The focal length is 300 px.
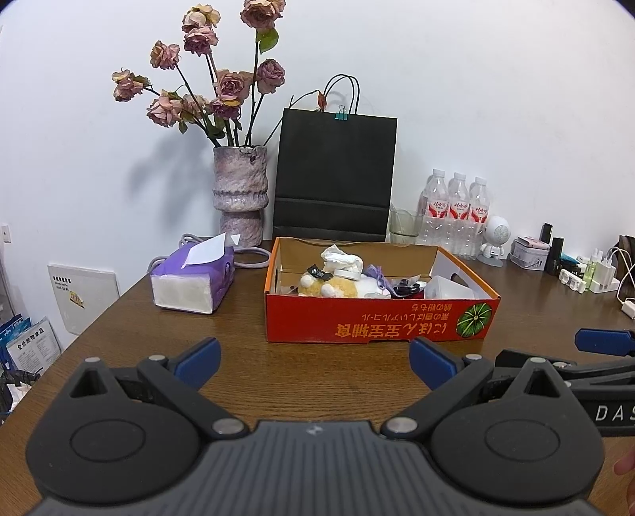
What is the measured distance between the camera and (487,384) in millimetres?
80

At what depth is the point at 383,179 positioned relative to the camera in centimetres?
60.0

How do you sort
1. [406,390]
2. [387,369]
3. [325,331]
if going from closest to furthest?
[406,390], [387,369], [325,331]

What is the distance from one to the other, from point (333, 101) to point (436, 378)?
0.699 m

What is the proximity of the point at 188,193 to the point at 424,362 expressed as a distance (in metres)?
0.774

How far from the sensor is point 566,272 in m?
0.605

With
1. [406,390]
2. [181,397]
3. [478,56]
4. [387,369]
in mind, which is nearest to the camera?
[181,397]

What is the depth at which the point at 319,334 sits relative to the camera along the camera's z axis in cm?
36.0

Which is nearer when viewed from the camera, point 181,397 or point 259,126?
point 181,397

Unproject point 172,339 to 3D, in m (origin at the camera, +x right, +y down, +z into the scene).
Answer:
(-0.187, 0.095, 0.350)

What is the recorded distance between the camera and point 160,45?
40.5cm

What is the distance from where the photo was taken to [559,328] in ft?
1.331

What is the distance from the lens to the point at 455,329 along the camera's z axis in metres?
0.372

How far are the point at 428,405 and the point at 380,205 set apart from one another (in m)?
0.590

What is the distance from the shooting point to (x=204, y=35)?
36.5cm

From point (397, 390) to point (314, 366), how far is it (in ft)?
0.327

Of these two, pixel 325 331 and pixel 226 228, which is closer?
pixel 325 331

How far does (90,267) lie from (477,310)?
1.135 meters

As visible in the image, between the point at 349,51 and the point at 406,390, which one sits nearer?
the point at 406,390

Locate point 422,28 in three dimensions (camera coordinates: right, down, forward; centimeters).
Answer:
(27.8, -61.9, 54.6)

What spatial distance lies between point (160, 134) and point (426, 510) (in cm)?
89.0

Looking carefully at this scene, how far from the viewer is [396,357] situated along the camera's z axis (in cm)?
34.9

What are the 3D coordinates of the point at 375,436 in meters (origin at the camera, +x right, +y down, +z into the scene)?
(0.013, 0.036, 0.055)
